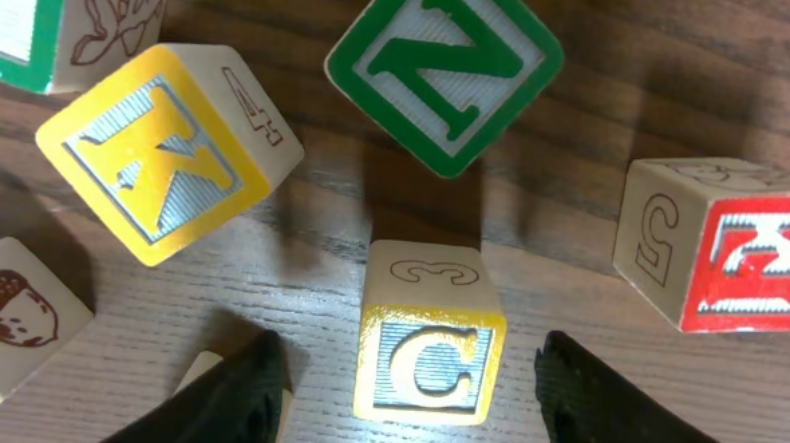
Q: how much to move the arm left or right and up or down so it lines up with the green block at (445,60)
(a) right: 0.7 centimetres, then up: 6.2 centimetres
(b) right: 0.7 centimetres, then down: 6.2 centimetres
A: a
Q: How far away does the green block at (445,60) sit from the point where this was shot?
(a) 21.2 centimetres
(b) 37.0 centimetres
(c) 12.2 centimetres
(d) 7.0 centimetres
A: d
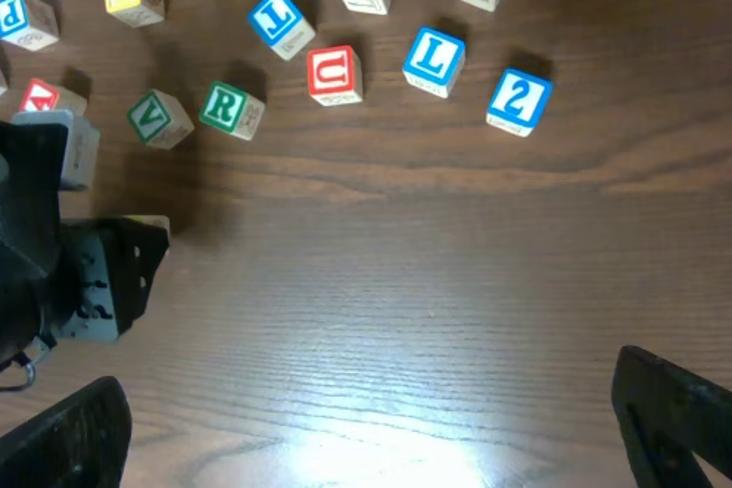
Q: how much to move the arm left or right and up or down so it lines up with the green block at (226,103)
(a) right: 8.9 centimetres, then up: 1.1 centimetres
(b) left: 8.9 centimetres, then up: 1.1 centimetres
A: b
Q: How far away does the green block at (226,103) sit from the point where this was shot?
(a) 121.9 centimetres
(b) 63.3 centimetres
(c) 17.1 centimetres
(d) 32.9 centimetres
A: d
